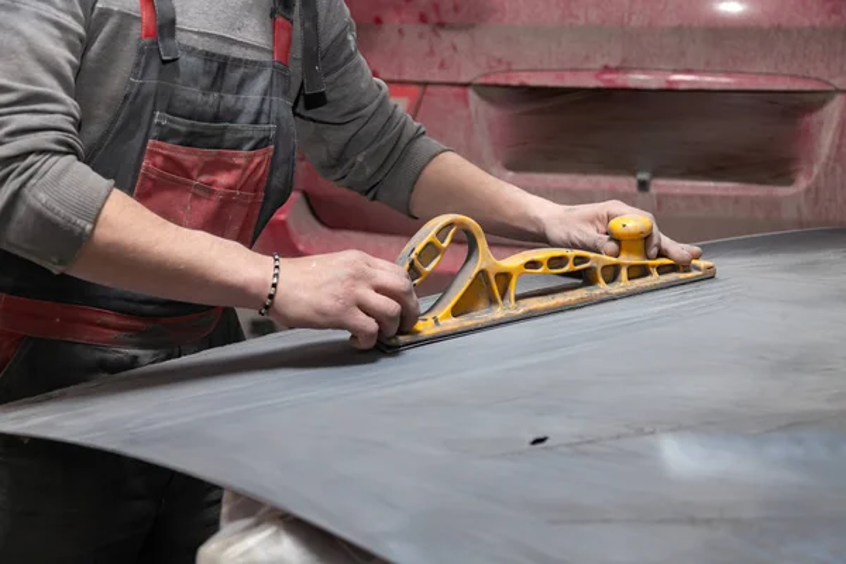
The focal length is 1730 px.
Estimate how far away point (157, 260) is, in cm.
182.1
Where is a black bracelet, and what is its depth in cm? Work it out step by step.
Pixel: (272, 288)
Endpoints: (265, 315), (278, 255)
Span in pixels = √((278 - 265)² + (315 - 255)²) = 61 px
Actual span ≈ 6.5 cm
Depth = focal length · actual span / span in pixels = 1730 · 6.5 / 61 = 184.3 cm
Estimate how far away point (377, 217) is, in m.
2.828
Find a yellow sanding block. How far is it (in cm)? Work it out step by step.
Pixel: (499, 279)
Endpoints: (415, 285), (711, 262)
Span in pixels = √((711 - 415)² + (285 - 262)²) = 297 px
Actual span ≈ 35.8 cm
Depth = focal length · actual span / span in pixels = 1730 · 35.8 / 297 = 208.5 cm
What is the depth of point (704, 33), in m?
2.616
